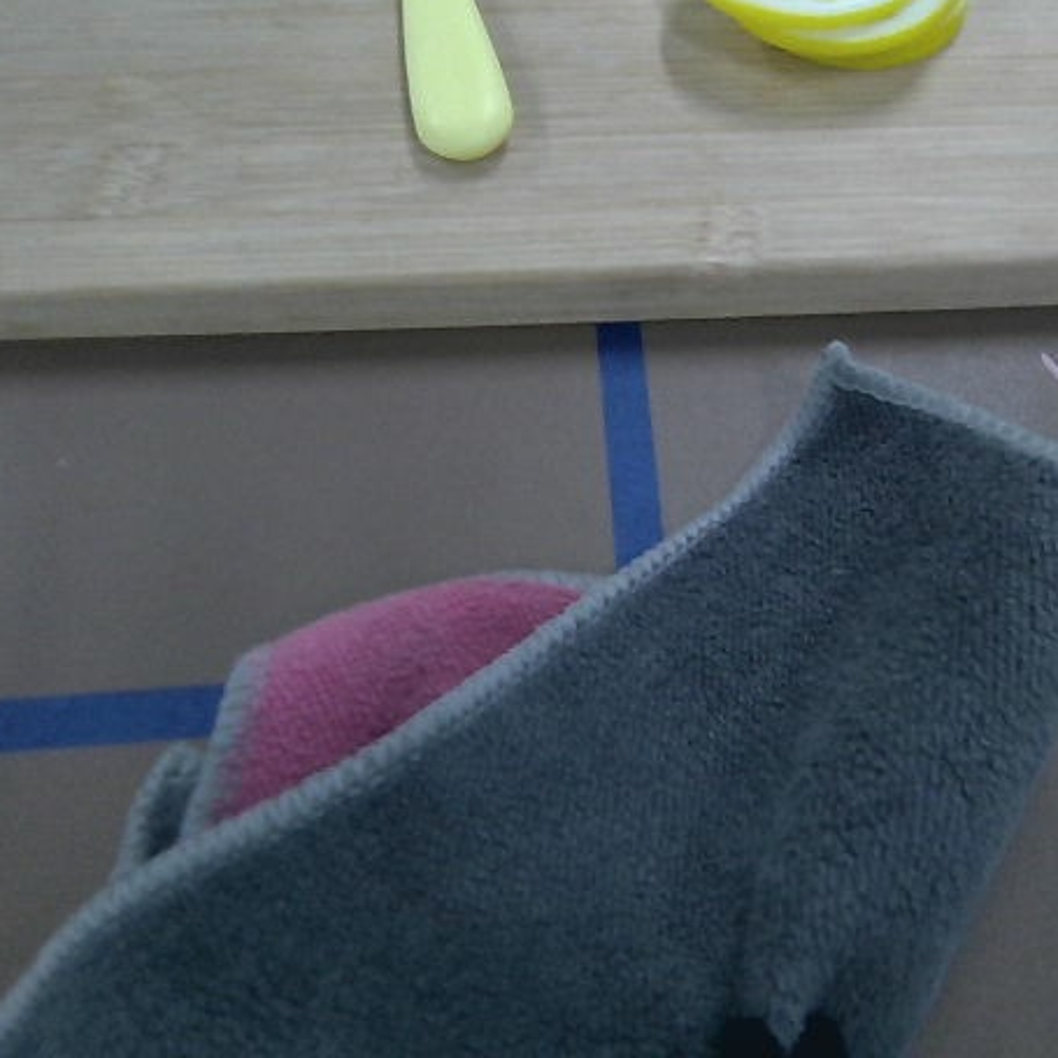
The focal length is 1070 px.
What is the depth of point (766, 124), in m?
0.25
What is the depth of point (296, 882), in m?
0.16
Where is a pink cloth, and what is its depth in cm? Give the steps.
Pixel: (349, 675)
Opposite edges: (344, 611), (405, 718)
Apparent span = √((405 − 344)² + (718 − 611)²) = 123 px
Actual span ≈ 2.2 cm
Distance from the camera = focal length × actual span / apparent span = 1070 × 2.2 / 123 = 19.1 cm
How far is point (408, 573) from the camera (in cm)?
21.1
